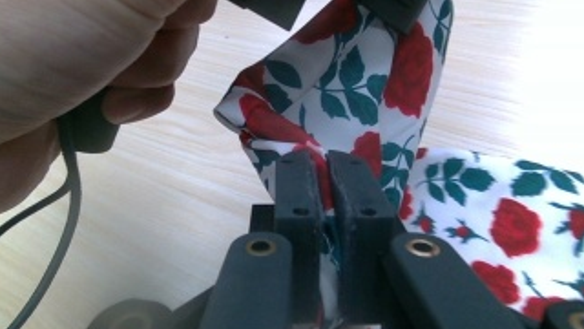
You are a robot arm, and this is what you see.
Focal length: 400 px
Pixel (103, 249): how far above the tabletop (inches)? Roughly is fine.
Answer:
0 in
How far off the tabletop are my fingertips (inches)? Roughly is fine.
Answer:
4 in
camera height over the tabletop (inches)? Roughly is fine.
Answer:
8 in
